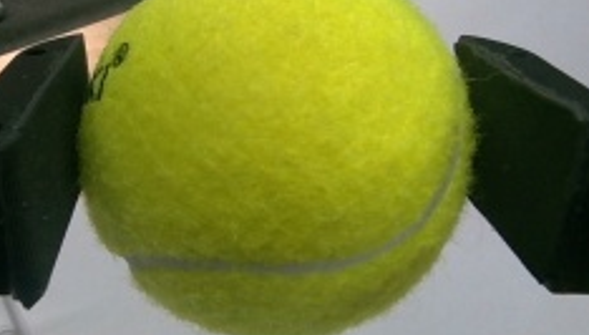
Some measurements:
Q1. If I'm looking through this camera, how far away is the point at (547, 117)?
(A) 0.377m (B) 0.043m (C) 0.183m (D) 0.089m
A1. (D) 0.089m

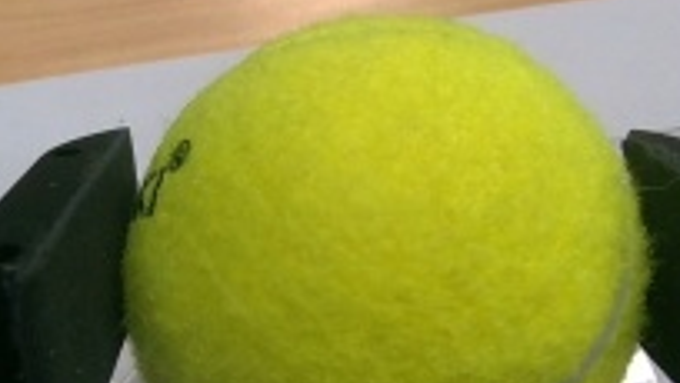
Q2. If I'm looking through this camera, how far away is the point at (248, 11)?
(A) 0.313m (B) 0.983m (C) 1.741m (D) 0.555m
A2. (A) 0.313m

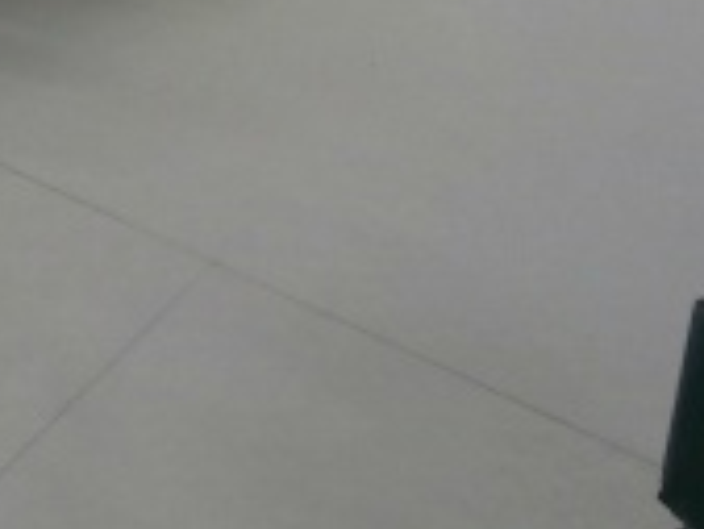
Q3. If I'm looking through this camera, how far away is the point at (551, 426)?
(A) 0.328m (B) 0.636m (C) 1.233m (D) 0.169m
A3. (D) 0.169m

